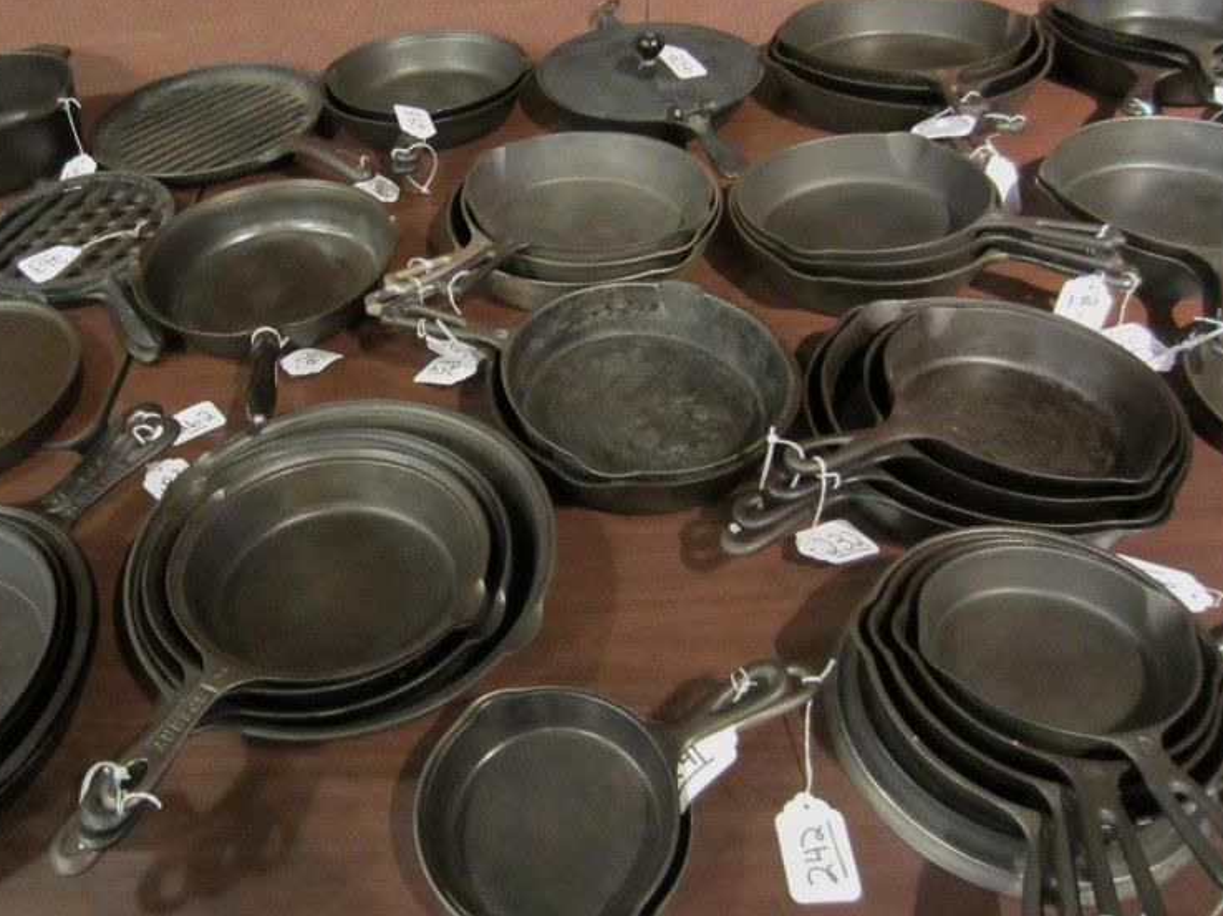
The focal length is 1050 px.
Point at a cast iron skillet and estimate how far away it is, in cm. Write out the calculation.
Location: (295, 598)
Edge pixels: (50, 850), (448, 472)
Size in the image = sqrt((448 - 50)^2 + (850 - 472)^2) = 549 px
True size ≈ 36.7 cm
Distance from the camera = focal length * true size / size in the image = 1050 * 36.7 / 549 = 70.2 cm
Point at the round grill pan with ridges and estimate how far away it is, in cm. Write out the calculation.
Location: (217, 123)
Edge pixels: (95, 136), (317, 116)
Size in the image = sqrt((317 - 95)^2 + (136 - 116)^2) = 223 px
True size ≈ 24.2 cm
Distance from the camera = focal length * true size / size in the image = 1050 * 24.2 / 223 = 113.9 cm
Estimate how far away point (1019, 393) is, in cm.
76.9
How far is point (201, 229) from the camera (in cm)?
97.1
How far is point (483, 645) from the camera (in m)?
0.643
